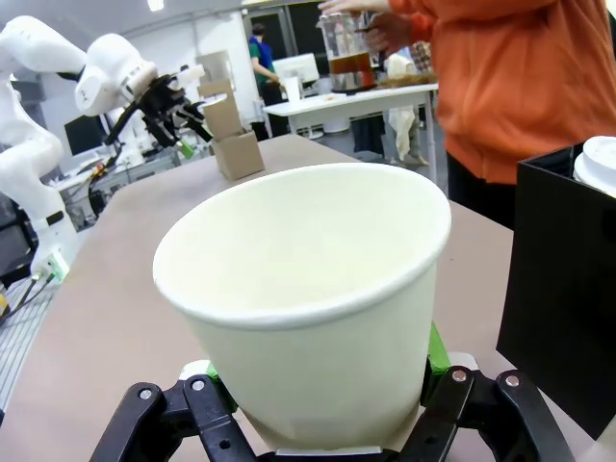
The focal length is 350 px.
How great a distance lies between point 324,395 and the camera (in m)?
0.082

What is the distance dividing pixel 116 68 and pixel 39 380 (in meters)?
0.588

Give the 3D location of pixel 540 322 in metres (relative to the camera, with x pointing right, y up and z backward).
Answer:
(0.140, -0.051, -0.175)

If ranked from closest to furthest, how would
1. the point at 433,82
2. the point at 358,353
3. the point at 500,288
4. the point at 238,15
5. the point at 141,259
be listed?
the point at 358,353, the point at 500,288, the point at 141,259, the point at 433,82, the point at 238,15

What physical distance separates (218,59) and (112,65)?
6.045 m

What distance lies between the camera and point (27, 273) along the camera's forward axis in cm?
175.0

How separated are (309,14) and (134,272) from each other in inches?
273.53

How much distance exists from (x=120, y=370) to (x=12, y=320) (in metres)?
0.723

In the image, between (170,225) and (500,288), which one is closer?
(500,288)

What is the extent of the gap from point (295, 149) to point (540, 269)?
2.632 feet

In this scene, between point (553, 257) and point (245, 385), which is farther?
point (553, 257)

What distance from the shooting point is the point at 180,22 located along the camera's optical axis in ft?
17.202

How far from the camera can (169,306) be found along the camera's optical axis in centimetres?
36.5

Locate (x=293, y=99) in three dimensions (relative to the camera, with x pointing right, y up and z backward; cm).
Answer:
(-9.7, 88.2, -212.7)

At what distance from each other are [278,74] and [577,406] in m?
5.124

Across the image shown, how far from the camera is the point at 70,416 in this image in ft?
0.761

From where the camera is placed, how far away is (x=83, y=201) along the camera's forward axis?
7.278 feet

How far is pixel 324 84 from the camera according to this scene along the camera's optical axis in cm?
479.2

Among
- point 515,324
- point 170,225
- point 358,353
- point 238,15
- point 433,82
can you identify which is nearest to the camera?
point 358,353

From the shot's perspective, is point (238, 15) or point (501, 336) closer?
point (501, 336)

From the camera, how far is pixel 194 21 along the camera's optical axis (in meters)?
5.341

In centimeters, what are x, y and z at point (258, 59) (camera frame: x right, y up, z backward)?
(-64.9, 232.2, -413.8)

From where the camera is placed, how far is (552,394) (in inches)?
6.71
